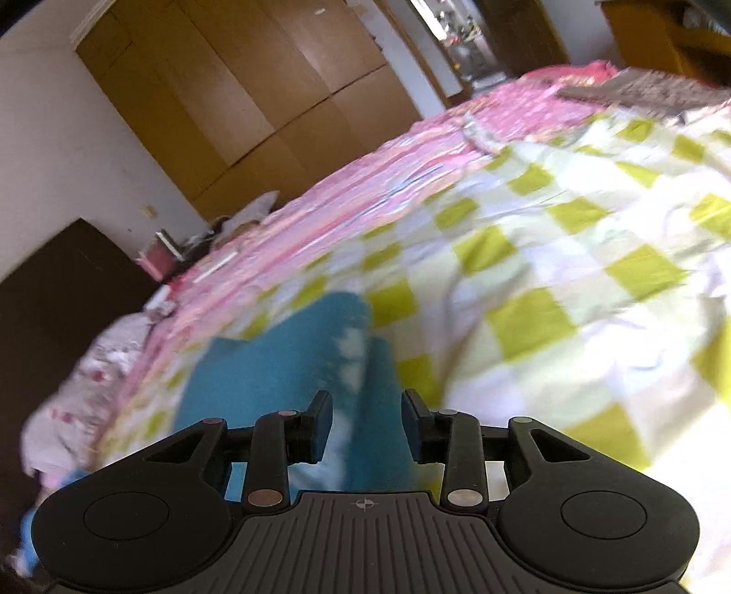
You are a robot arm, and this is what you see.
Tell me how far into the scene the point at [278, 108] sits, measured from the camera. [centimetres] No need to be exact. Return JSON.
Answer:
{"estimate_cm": 180}
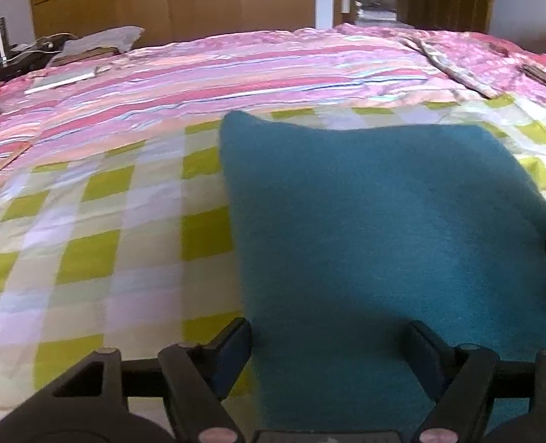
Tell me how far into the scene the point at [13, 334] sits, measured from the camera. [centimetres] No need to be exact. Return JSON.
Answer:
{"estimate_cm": 22}
